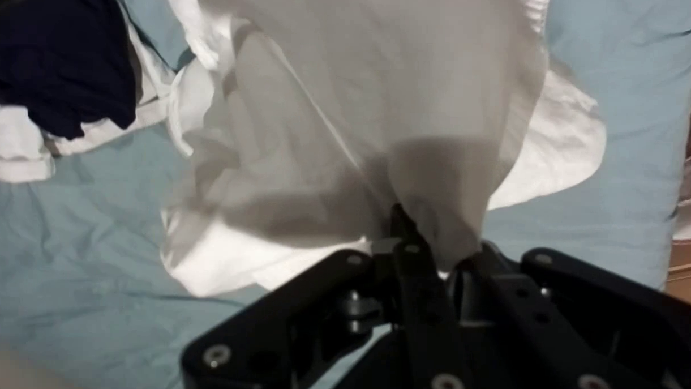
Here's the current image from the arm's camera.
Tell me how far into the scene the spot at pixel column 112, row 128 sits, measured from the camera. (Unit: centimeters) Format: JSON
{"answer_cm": 59.1}

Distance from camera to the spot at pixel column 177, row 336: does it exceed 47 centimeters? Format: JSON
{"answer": true}

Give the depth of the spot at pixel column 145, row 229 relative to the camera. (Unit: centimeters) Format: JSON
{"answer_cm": 76.2}

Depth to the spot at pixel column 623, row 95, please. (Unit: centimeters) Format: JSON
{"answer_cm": 58.1}

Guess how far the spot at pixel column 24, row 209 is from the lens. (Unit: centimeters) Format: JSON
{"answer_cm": 72.9}

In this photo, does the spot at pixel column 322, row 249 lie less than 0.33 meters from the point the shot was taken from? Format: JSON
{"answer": true}

